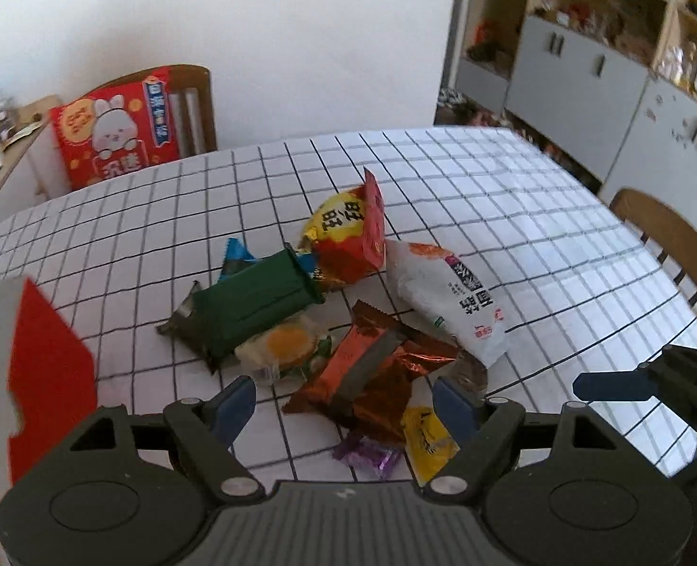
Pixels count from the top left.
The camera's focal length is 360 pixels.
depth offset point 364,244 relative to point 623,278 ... -0.091 m
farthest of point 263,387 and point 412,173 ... Point 412,173
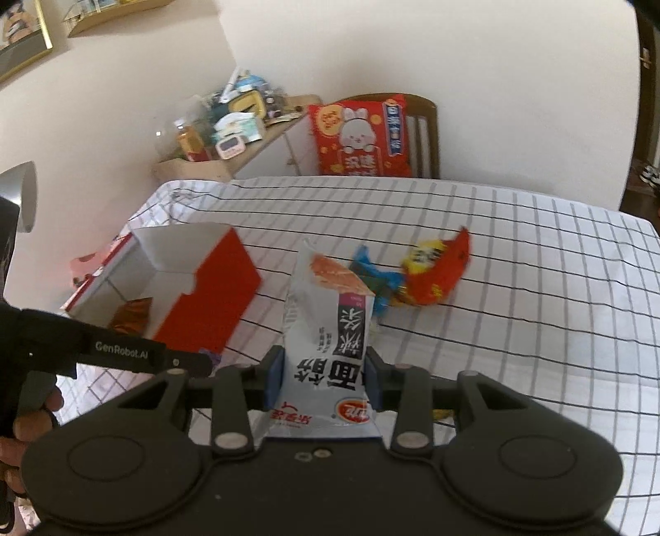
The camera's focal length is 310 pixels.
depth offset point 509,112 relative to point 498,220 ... 0.390 m
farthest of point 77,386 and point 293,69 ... Point 293,69
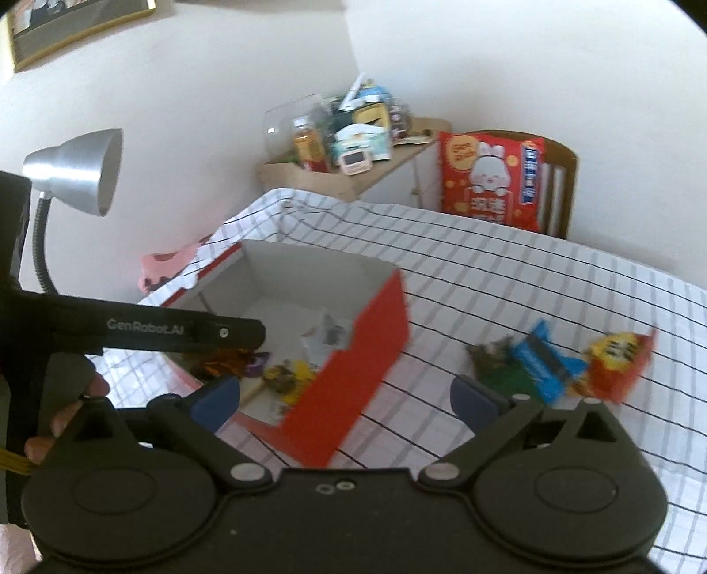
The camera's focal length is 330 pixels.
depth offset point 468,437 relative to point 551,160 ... -0.534 m
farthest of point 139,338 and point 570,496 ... Point 139,338
